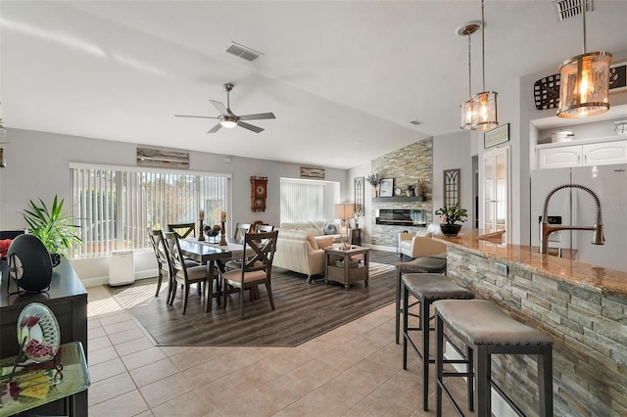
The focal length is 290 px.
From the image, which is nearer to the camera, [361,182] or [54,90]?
[54,90]

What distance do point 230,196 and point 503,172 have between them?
17.3 ft

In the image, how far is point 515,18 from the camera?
8.55ft

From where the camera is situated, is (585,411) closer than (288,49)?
Yes

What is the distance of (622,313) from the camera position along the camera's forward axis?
3.67 feet

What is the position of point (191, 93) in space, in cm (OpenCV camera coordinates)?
(-170, -161, 410)

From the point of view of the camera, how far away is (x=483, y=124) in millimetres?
2451

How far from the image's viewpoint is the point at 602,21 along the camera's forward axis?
2697 mm

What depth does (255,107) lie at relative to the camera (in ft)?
15.4

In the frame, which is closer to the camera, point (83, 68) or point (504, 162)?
point (83, 68)

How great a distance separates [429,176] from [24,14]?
24.5 feet

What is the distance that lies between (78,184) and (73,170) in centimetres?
23

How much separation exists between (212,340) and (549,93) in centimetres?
482

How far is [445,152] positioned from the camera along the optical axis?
7.16m

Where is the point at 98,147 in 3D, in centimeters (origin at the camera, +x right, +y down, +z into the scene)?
(-368, -105, 502)

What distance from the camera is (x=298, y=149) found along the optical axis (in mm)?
7035

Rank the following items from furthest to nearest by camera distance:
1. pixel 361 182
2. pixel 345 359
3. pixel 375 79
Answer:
pixel 361 182
pixel 375 79
pixel 345 359

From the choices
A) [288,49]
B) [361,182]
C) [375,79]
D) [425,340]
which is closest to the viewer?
[425,340]

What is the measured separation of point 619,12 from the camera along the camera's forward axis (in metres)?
2.56

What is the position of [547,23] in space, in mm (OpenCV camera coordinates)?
(2140, -1700, 2686)

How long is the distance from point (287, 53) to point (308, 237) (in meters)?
2.89

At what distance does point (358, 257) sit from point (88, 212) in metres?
5.51

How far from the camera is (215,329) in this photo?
3227 millimetres
